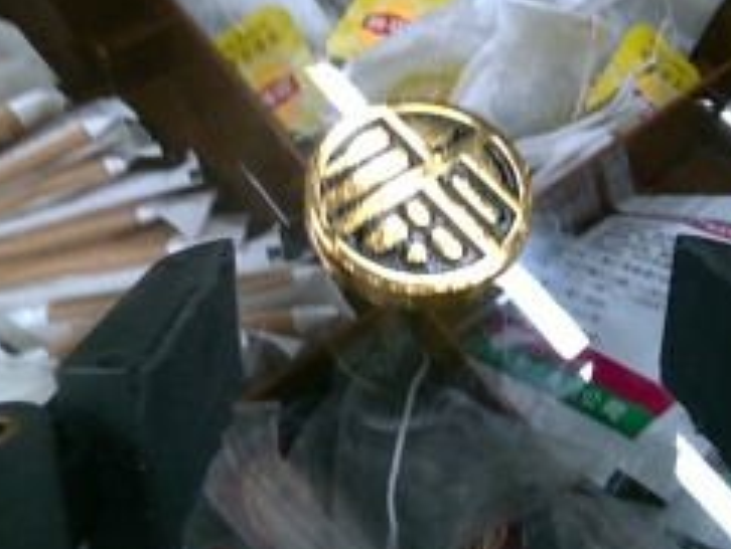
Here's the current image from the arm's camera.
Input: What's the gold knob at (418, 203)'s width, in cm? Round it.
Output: The gold knob at (418, 203): about 3 centimeters.
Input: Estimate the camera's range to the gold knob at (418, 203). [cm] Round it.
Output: Its depth is about 9 centimeters.
